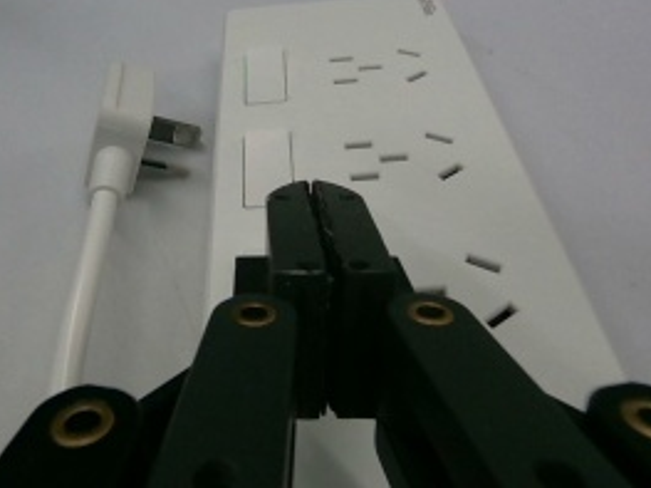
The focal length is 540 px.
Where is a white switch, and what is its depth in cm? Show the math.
Location: (266, 142)
Edges: (243, 168), (290, 168)
Size in the image = 290 - 243 = 47 px
Actual size ≈ 1.3 cm
Distance from the camera = focal length * actual size / size in the image = 540 * 1.3 / 47 = 14.9 cm
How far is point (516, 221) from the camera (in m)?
0.131
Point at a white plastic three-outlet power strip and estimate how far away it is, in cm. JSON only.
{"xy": [355, 105], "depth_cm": 16.8}
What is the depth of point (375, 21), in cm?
19.9
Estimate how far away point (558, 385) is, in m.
0.099
